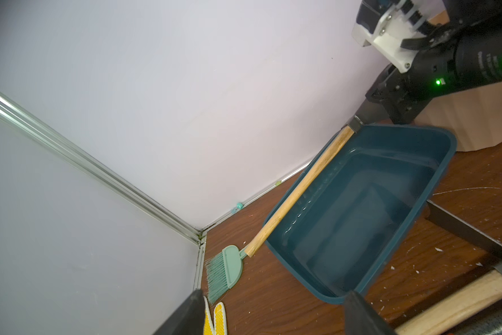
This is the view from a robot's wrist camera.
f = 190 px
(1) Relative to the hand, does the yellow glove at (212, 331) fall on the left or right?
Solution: Left for the yellow glove at (212, 331).
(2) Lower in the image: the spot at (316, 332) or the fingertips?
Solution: In the image, the spot at (316, 332) appears lower than the fingertips.
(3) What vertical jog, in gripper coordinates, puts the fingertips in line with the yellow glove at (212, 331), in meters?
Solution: The gripper should go 0.365 m down.
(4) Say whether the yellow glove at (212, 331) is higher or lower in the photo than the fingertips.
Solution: In the photo, the yellow glove at (212, 331) appears lower than the fingertips.
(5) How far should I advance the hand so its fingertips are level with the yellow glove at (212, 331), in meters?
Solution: About 0.177 m.
